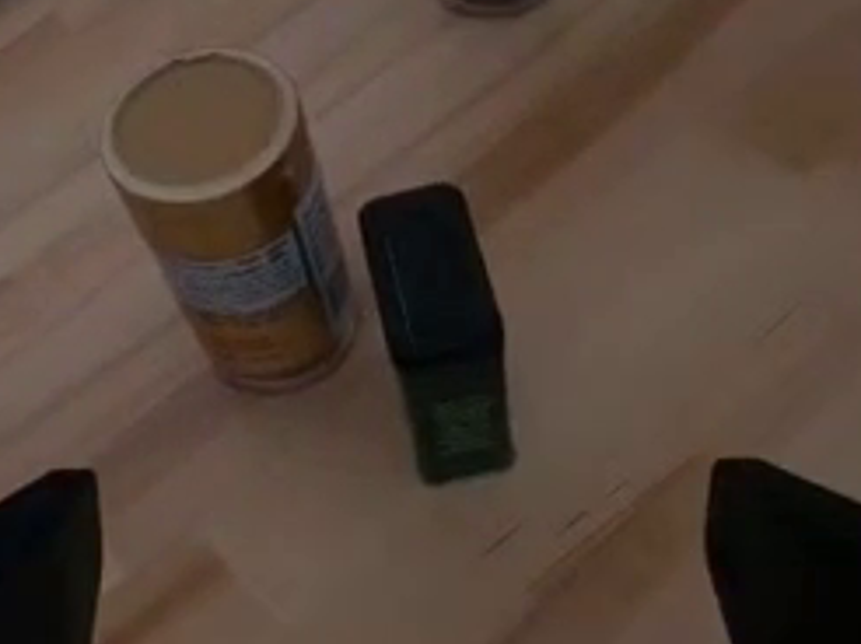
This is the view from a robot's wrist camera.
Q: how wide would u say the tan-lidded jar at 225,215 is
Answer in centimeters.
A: approximately 5.5 centimeters
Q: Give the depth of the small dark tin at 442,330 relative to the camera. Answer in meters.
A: approximately 0.304 meters
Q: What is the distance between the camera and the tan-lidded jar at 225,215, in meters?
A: approximately 0.314 meters
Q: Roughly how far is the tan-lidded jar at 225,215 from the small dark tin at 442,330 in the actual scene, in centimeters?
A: approximately 6.7 centimeters
